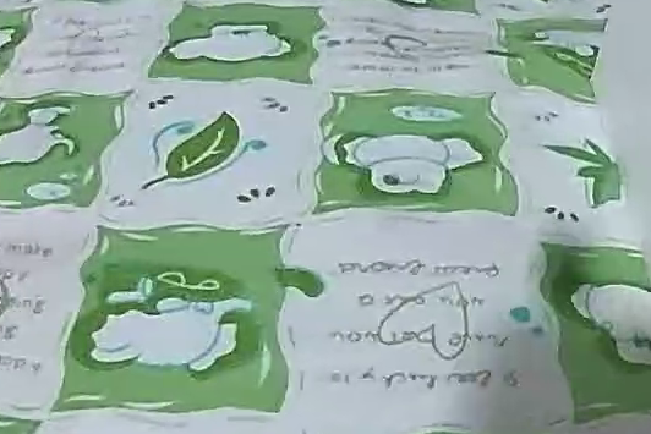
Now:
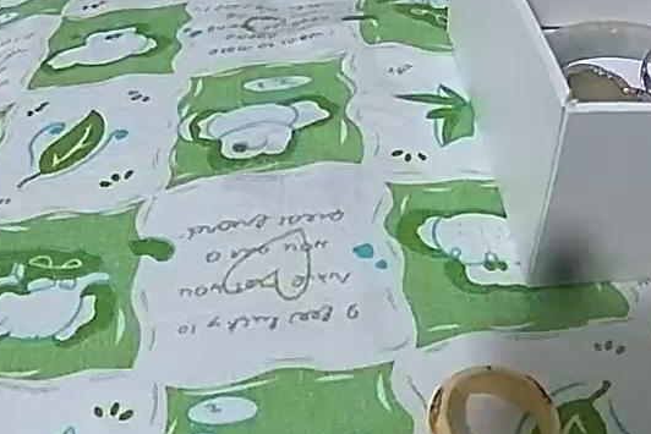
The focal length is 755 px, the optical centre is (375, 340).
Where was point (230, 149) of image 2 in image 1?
[380, 181]
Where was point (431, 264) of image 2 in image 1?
[584, 335]
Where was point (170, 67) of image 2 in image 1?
[308, 77]
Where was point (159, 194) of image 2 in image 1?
[304, 220]
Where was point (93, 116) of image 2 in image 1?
[225, 120]
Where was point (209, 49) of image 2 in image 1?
[350, 63]
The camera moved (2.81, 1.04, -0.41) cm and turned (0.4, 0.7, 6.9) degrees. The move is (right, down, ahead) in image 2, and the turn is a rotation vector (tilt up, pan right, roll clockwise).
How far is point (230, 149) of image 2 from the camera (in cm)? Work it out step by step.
Match in image 1: (380, 181)
Lens distortion: too large to triangulate
Depth: about 16.9 cm
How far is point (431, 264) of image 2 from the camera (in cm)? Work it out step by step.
Match in image 1: (584, 335)
Lens distortion: small
Corrected for the turn = (584, 335) rotated by (-0.4, -0.7, -6.9) degrees = (572, 316)
Parallax in x = 572 - 431 = 141 px
Pixels from centre = 572 - 375 = 197 px
Depth = (focal length * move right - pixels from centre * move ahead) / parallax = (755 * 2.81 - 197 * (-0.41)) / 141 = (2121.55 - (-80.77)) / 141 = 2202.32 / 141 = 15.6 cm
